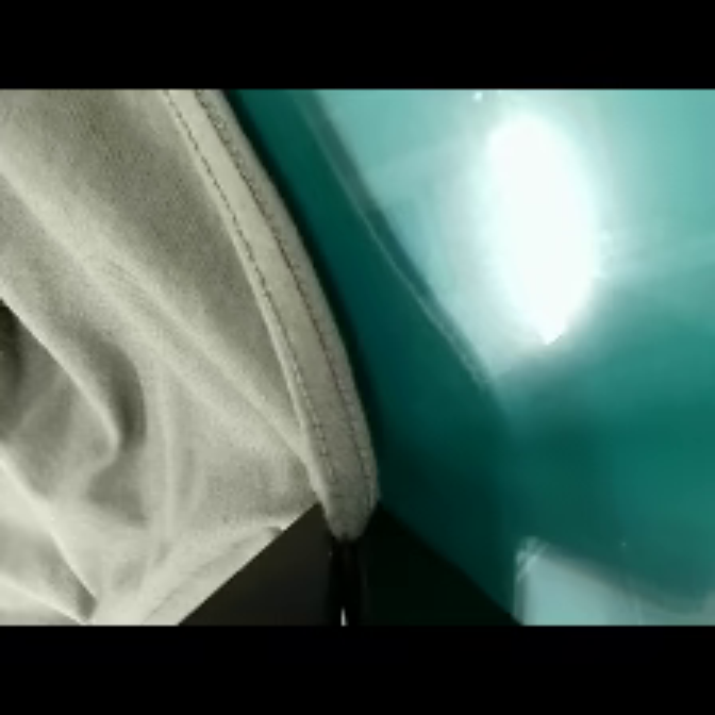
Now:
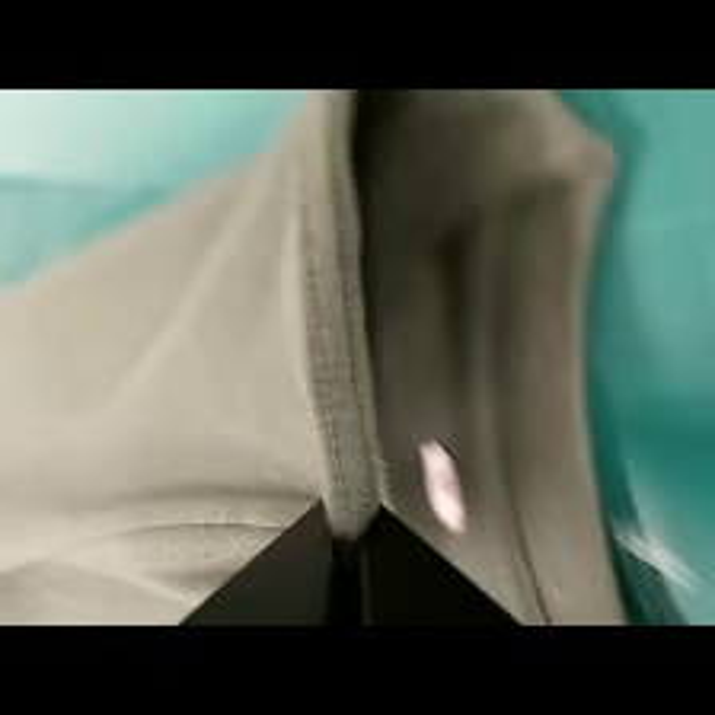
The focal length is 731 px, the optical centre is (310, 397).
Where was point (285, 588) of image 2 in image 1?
on the gripper
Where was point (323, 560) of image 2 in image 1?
on the gripper
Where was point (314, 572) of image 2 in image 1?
on the gripper
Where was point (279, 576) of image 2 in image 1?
on the gripper
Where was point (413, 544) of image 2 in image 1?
on the gripper
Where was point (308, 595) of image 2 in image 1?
on the gripper
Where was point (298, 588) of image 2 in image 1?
on the gripper
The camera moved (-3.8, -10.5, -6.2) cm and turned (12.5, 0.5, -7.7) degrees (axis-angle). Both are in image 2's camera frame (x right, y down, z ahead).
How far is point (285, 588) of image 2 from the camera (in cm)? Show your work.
Match in image 1: it moves with the camera, so can't triangulate
Estimated depth ≈ 11.5 cm
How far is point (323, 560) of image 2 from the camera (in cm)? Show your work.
Match in image 1: it moves with the camera, so can't triangulate
Estimated depth ≈ 12.8 cm
